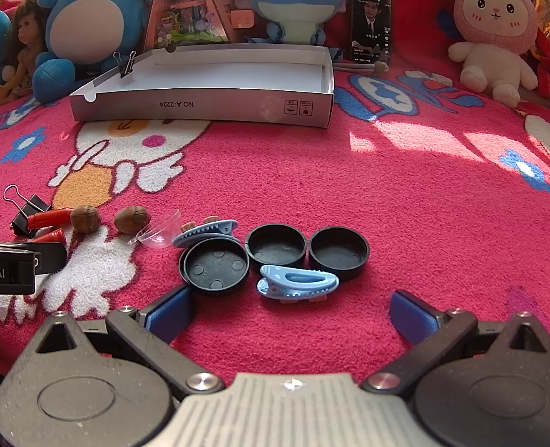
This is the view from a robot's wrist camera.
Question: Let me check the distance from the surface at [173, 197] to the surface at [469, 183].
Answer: ~237 mm

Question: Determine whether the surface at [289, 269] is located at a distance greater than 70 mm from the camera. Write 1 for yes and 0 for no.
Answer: 1

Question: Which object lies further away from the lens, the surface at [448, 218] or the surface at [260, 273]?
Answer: The surface at [448, 218]

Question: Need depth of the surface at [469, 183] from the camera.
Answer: ~225 mm

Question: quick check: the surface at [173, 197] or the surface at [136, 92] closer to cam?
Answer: The surface at [173, 197]

